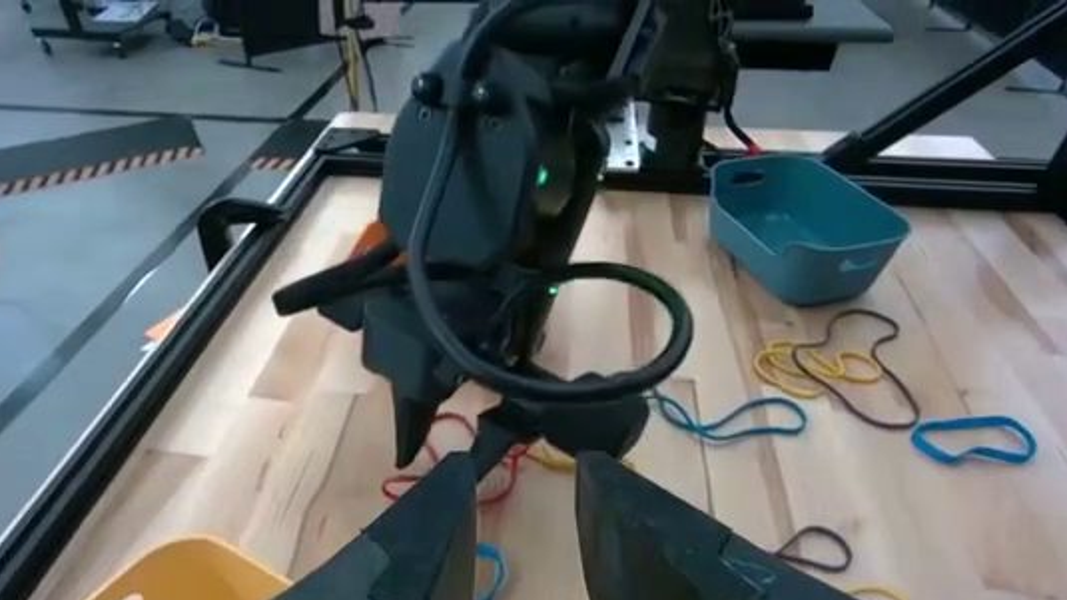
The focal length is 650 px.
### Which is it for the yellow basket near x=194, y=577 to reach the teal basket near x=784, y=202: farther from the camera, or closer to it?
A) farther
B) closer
A

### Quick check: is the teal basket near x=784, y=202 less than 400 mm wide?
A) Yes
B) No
A

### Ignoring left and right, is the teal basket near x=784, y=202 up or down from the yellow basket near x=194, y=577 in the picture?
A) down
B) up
B

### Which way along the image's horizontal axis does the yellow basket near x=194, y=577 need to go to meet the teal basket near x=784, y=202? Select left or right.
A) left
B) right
B

